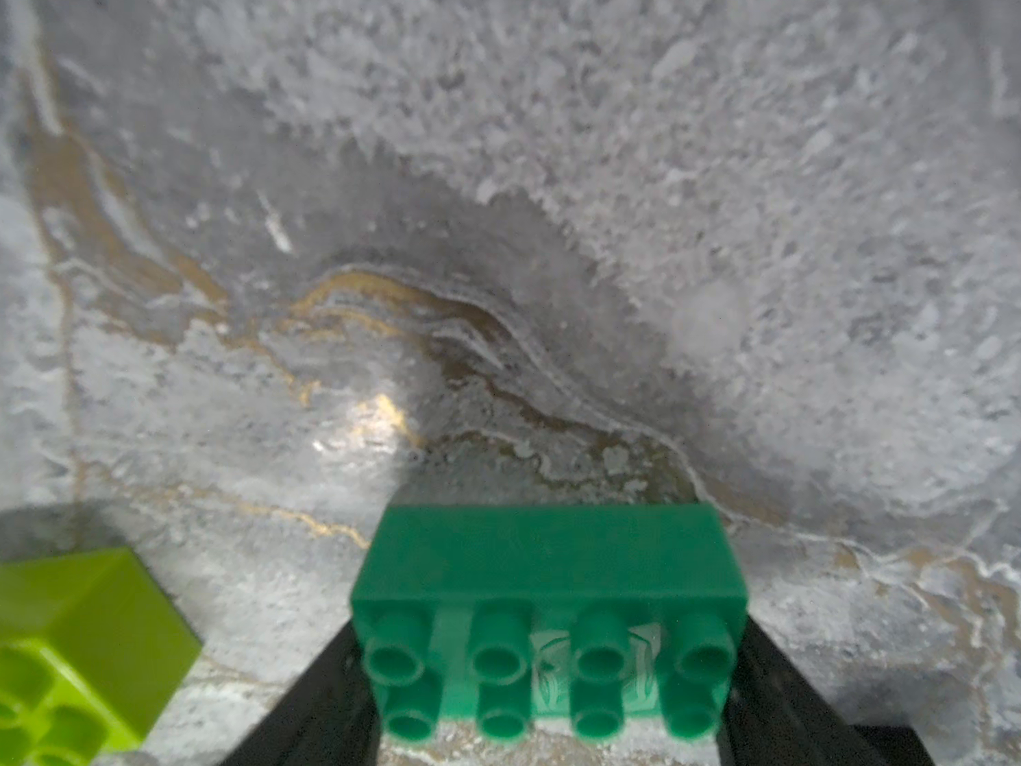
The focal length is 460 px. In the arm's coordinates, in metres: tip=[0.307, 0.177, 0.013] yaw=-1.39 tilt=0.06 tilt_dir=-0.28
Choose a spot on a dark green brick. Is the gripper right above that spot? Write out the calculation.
Dark green brick: at (548, 561)
Where the gripper would land: (556, 622)
Offset right in the picture ≈ -0.002 m
Offset up in the picture ≈ 0.027 m
Picture right, in the arm's axes = (cos(yaw), sin(yaw)) = (cos(-1.39), sin(-1.39)) = (0.180, -0.984)
Picture up, in the arm's axes = (-sin(yaw), cos(yaw)) = (0.984, 0.180)
Move = offset right × picture right + offset up × picture up = -0.002 × (0.180, -0.984) + 0.027 × (0.984, 0.180) = (0.026, 0.007) m
Target = tip + move = (0.307, 0.177) + (0.026, 0.007) = (0.333, 0.184) m
Distance to move = √(0.026² + 0.007²) = 0.027 m
Lined up (within 0.02 m)? 0.027 ≥ 0.02, so no
